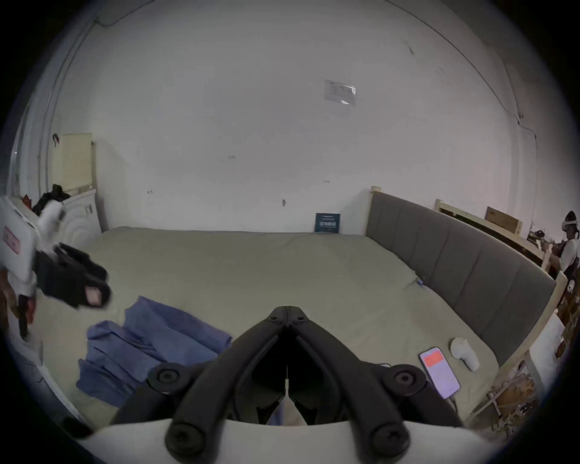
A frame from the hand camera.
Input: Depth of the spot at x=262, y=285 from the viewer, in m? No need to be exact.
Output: Roughly 0.58 meters from the viewpoint.
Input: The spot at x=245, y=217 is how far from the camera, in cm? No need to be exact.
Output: About 110 centimeters.
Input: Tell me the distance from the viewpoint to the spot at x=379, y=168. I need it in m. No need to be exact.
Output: About 1.08 meters from the camera.
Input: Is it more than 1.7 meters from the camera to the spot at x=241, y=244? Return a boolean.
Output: False
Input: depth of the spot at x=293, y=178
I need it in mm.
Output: Looks like 1050 millimeters.
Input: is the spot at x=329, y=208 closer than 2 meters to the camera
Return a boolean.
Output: True
